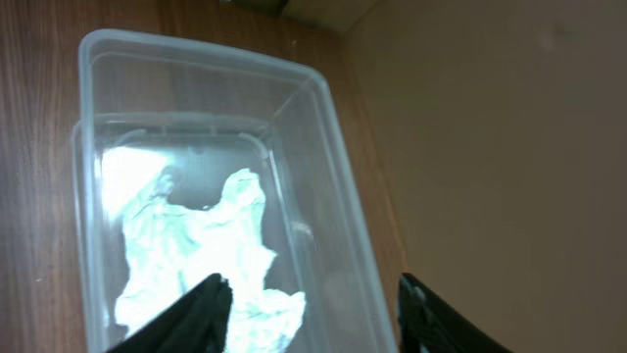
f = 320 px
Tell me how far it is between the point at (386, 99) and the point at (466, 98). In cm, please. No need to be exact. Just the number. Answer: 12
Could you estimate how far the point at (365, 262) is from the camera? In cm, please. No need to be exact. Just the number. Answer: 26
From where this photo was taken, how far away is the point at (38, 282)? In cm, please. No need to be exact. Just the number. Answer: 22
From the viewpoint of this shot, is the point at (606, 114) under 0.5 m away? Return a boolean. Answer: True
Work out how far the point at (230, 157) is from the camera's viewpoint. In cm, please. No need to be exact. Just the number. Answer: 33
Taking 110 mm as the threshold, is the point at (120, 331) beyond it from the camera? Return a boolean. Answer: True
